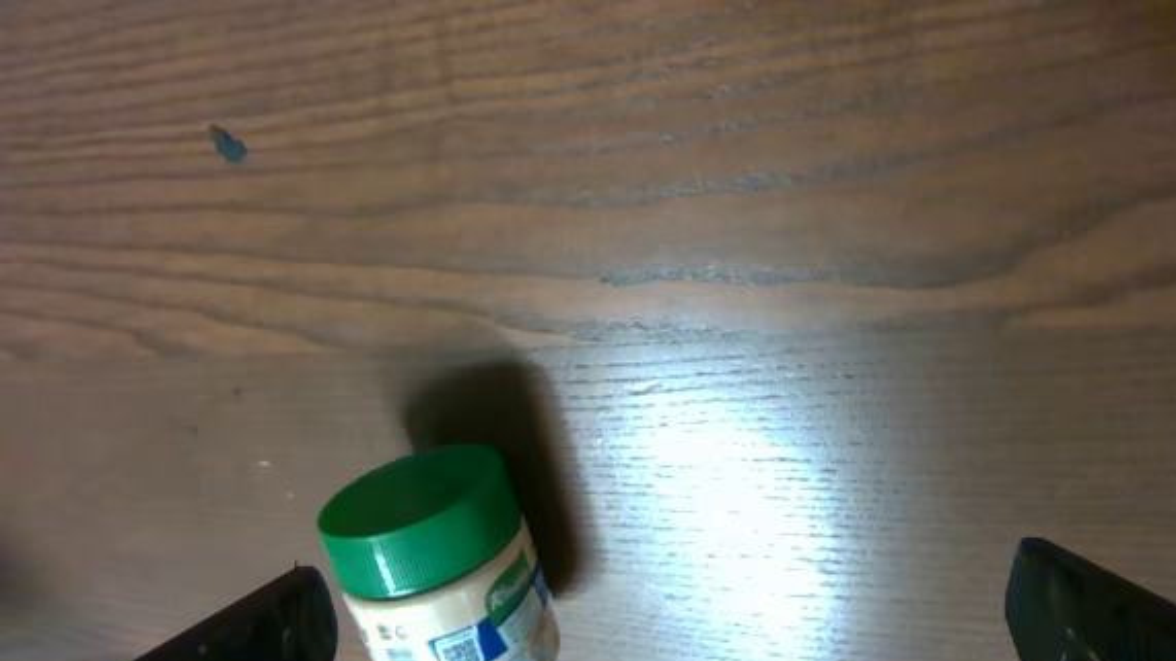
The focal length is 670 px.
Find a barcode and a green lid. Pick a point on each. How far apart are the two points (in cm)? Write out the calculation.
Barcode: pixel (400, 655), depth ~ 21.7 cm
Green lid: pixel (423, 517), depth ~ 21.0 cm
Offset in the image plane ~ 4.8 cm
Depth offset = 21.7 - 21.0 = 0.7 cm
Total distance = sqrt(offset in the image plane**2 + depth offset**2) = sqrt(4.8**2 + 0.7**2) = 4.9 cm
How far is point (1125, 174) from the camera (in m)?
0.176
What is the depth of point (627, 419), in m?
0.242
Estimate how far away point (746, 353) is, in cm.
22.1
